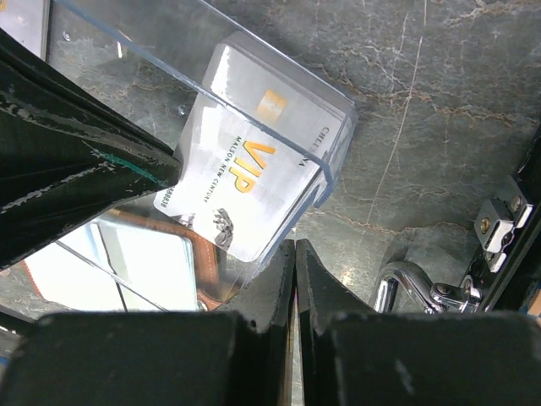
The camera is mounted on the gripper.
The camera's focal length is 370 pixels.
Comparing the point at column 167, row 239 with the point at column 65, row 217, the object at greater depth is the point at column 167, row 239.
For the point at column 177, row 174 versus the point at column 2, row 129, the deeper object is the point at column 177, row 174.
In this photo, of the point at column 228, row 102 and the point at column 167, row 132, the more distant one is the point at column 167, row 132.
